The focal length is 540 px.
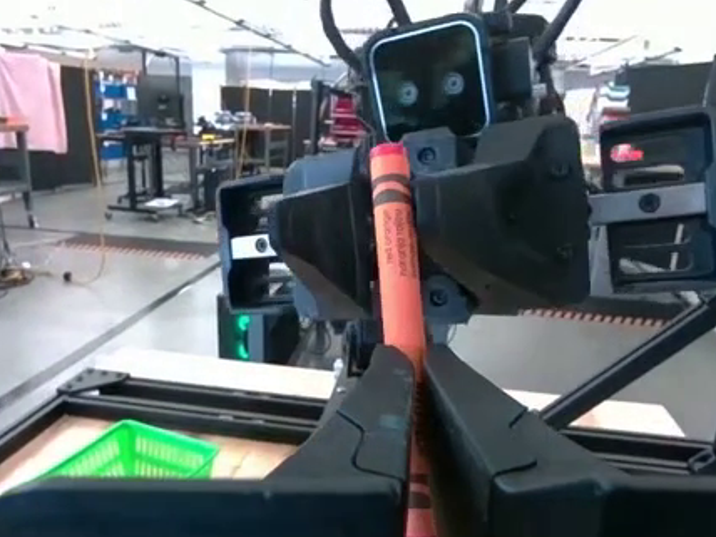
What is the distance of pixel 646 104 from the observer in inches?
155.46

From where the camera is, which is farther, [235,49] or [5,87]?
[235,49]

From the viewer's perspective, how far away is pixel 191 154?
18.785ft

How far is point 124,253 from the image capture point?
466.2 centimetres

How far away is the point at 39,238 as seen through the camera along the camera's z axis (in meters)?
4.82

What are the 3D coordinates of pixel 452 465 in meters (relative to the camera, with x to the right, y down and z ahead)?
(0.013, 0.028, 0.076)

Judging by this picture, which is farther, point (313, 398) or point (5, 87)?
point (5, 87)

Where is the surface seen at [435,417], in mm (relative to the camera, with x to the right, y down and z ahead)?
(12, 23, 84)

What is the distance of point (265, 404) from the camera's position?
2.123 ft

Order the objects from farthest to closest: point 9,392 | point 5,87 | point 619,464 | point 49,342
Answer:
point 5,87 > point 49,342 > point 9,392 > point 619,464

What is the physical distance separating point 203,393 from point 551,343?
279.5cm

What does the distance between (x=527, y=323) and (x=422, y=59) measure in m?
3.38

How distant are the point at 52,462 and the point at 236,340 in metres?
1.63

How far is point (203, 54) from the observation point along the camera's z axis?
17.883 feet

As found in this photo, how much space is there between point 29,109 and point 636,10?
16.990ft

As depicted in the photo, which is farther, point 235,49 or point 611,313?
point 235,49

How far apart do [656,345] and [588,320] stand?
3255 millimetres

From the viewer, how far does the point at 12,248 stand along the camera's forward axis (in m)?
4.46

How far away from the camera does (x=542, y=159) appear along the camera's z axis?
16.2 cm

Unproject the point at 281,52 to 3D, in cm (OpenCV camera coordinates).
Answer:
(-75.7, -215.0, 544.6)

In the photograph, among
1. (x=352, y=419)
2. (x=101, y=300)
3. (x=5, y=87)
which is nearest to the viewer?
(x=352, y=419)

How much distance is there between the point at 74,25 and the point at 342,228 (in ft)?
20.49

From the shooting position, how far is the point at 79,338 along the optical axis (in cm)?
298.8
